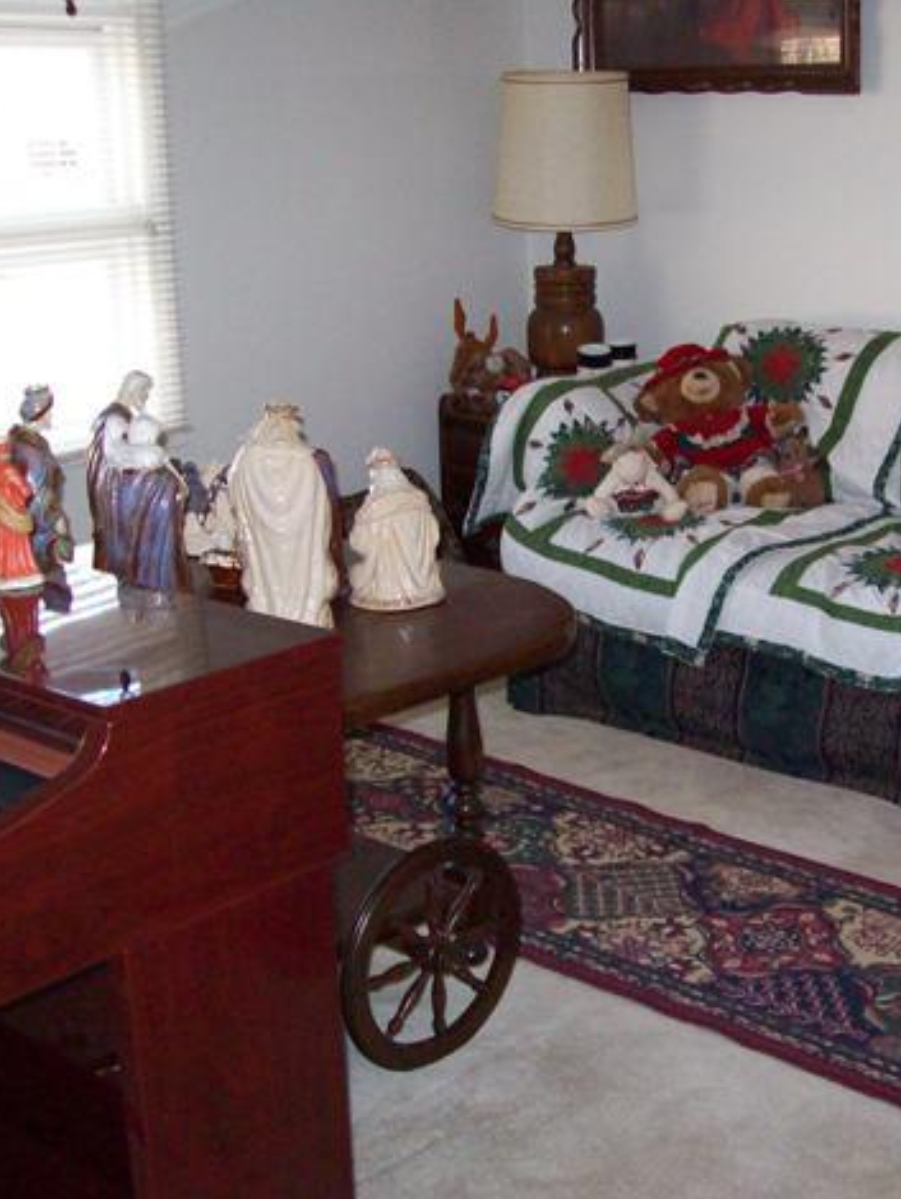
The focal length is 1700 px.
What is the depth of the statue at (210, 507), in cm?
263.7
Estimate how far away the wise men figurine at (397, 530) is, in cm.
234.8
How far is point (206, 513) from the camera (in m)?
2.595
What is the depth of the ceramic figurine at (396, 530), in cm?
234.8
